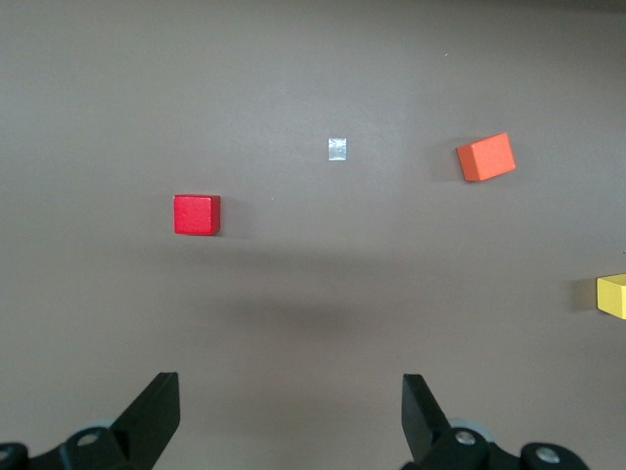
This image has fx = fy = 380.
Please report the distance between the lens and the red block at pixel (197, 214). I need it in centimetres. Around 49.0 centimetres.
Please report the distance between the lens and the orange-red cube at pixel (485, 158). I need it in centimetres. Around 48.7 centimetres.
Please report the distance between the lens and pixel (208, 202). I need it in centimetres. Around 48.8 centimetres.
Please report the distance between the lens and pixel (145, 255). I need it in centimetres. Around 53.9 centimetres.
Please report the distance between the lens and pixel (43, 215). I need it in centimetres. Around 52.5 centimetres.
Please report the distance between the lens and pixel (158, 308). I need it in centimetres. Around 55.2 centimetres.
